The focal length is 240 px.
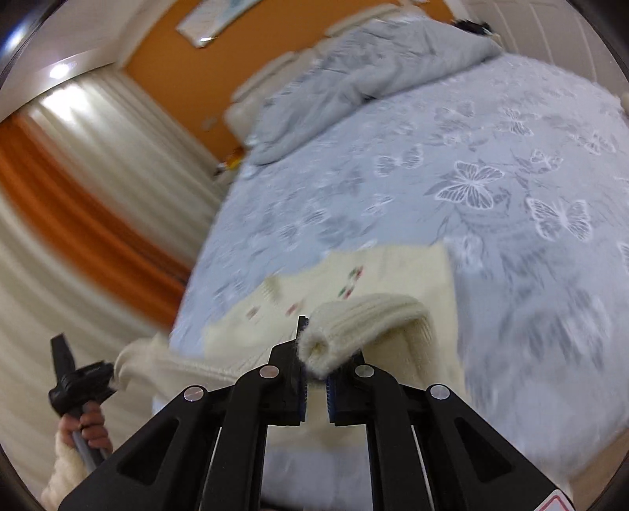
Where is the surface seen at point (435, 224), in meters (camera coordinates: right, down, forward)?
(0.194, -0.067, 0.367)

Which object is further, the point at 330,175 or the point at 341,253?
the point at 330,175

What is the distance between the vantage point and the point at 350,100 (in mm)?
922

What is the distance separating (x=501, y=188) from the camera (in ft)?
1.04

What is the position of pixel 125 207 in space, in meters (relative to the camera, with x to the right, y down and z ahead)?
(-1.295, -0.393, 1.265)

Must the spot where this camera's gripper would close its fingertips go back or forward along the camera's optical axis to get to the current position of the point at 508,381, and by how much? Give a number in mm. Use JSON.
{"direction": "forward", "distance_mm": 54}

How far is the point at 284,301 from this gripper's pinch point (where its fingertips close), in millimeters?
346

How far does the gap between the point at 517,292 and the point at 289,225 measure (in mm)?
552

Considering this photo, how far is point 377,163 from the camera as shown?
582mm

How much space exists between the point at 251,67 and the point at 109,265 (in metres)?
1.87

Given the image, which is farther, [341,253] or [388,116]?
[388,116]

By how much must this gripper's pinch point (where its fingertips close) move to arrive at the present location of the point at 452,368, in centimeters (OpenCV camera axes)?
(14.9, 7.8, 9.6)

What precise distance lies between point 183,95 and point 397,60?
1985 millimetres

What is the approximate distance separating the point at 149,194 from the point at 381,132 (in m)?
1.64

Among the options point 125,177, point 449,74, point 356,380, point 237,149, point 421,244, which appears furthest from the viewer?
point 237,149

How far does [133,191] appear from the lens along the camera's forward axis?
1.34 metres

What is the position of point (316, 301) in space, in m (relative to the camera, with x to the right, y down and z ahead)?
(0.000, 0.062, 0.423)

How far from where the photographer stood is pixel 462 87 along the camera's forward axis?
582mm

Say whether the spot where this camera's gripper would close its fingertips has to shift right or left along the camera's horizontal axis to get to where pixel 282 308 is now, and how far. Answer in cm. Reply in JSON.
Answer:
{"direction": "left", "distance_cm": 6.5}

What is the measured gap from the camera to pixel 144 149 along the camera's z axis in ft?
4.84

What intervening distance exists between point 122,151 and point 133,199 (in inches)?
17.62

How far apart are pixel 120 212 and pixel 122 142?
2.157 ft

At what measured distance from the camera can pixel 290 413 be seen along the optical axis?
0.224 ft

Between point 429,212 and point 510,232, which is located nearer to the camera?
point 510,232

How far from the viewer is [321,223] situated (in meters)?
0.56

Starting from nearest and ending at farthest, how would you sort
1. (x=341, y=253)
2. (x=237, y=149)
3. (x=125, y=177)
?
1. (x=341, y=253)
2. (x=125, y=177)
3. (x=237, y=149)

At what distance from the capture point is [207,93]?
169.9cm
